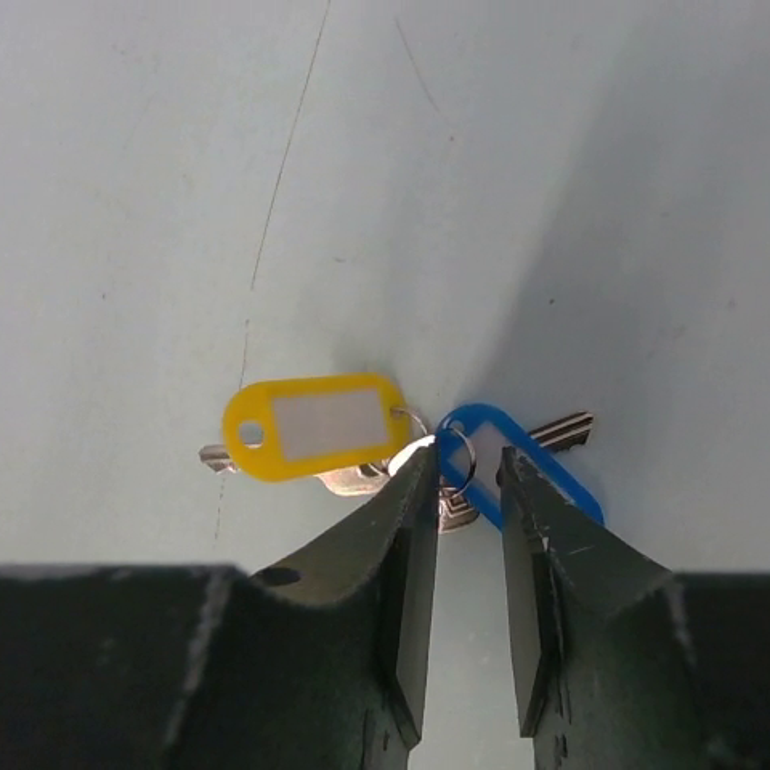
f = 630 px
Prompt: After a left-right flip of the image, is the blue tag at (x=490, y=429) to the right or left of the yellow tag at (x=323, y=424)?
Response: Left

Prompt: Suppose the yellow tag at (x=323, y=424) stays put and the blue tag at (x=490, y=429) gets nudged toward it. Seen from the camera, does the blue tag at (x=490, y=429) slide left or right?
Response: Left

